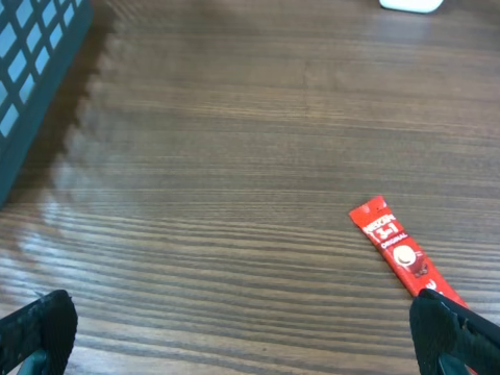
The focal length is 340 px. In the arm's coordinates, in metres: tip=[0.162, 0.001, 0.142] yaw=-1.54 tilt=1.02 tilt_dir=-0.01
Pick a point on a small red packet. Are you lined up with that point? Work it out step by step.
Small red packet: at (411, 265)
Spot straight below the gripper: (227, 361)
Error right in the picture ~ 0.141 m
Error up in the picture ~ 0.069 m
Picture right, in the arm's axes = (cos(yaw), sin(yaw)) = (cos(-1.54), sin(-1.54)) = (0.031, -1.000)
Picture up, in the arm's axes = (-sin(yaw), cos(yaw)) = (1.000, 0.031)
Move = error right * picture right + error up * picture up = 0.141 * (0.031, -1.000) + 0.069 * (1.000, 0.031) = (0.073, -0.139) m
New position = tip + move = (0.162, 0.001) + (0.073, -0.139) = (0.235, -0.138) m
Distance to move = sqrt(0.073**2 + (-0.139)**2) = 0.157 m
Lined up (within 0.02 m)? 0.157 >= 0.02, so no
